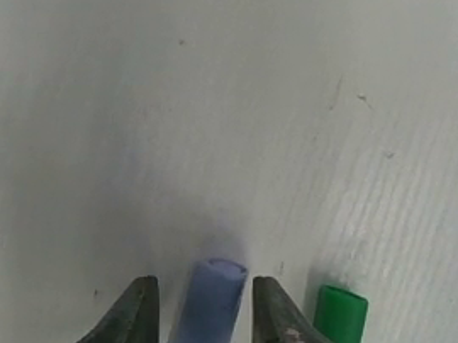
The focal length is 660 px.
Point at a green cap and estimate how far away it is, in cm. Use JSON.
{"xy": [341, 309], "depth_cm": 15.9}
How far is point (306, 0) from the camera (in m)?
0.145
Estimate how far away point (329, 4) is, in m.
0.147
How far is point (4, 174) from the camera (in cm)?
13.5
